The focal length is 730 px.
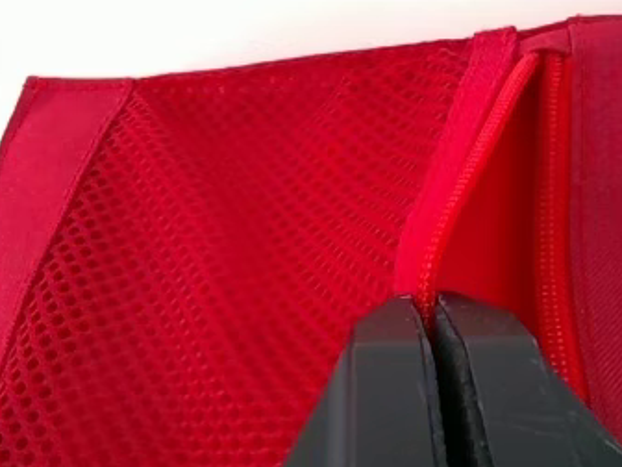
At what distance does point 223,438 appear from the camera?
13.8 cm

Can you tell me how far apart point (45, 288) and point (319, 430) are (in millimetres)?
121

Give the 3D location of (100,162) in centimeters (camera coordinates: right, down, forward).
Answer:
(-5.2, -1.8, 18.7)

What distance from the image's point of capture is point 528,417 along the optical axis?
0.06 m

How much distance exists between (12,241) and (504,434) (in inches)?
6.04

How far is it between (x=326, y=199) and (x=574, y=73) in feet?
0.19

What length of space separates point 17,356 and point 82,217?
36mm

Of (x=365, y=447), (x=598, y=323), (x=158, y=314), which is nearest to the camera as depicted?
(x=365, y=447)

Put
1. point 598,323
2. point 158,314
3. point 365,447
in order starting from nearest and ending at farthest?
point 365,447 < point 598,323 < point 158,314

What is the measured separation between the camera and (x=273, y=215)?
16.3 centimetres

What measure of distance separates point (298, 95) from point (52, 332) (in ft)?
0.26

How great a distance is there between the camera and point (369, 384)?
7.0 cm

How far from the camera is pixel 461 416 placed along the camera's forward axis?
0.223ft

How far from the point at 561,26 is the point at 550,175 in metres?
0.04

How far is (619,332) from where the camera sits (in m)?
0.11

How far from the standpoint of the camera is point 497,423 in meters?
0.06

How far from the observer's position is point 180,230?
169mm

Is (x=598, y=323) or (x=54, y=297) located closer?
(x=598, y=323)

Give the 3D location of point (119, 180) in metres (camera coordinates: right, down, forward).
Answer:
(-0.046, -0.013, 0.182)

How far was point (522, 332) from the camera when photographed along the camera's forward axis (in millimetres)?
76

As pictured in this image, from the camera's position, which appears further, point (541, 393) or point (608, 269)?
point (608, 269)

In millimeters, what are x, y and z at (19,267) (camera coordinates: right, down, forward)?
(-69, 8, 179)

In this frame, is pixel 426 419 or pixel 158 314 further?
pixel 158 314
